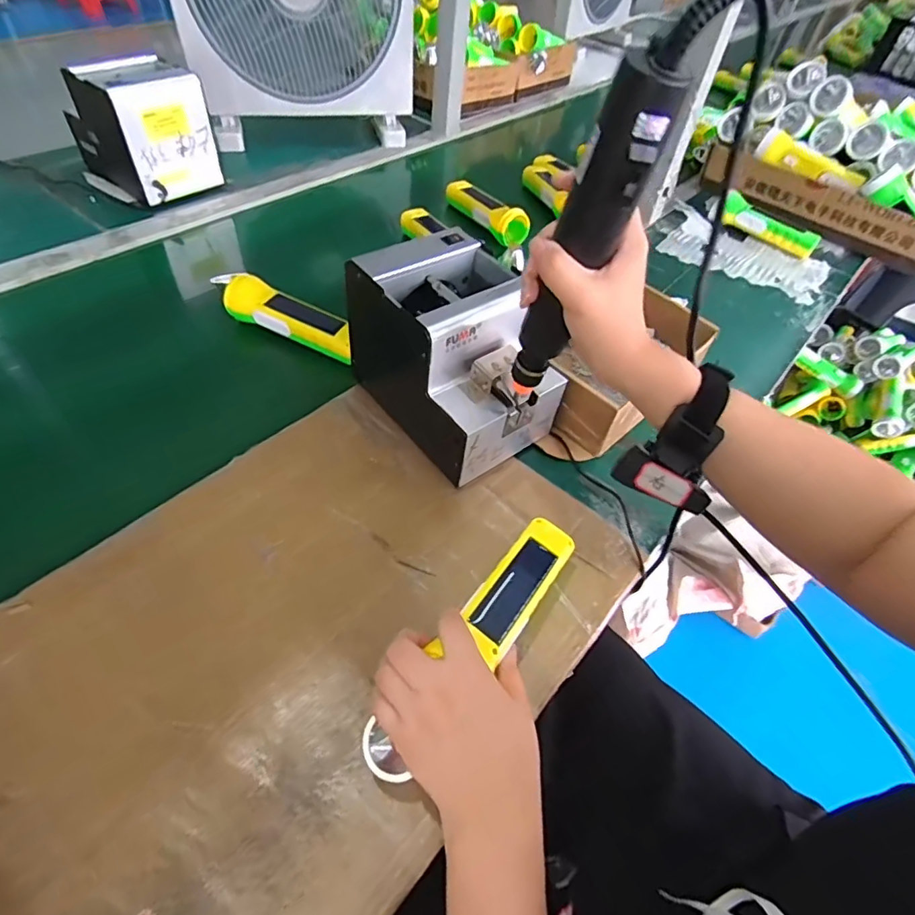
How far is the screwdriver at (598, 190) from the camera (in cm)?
34.5
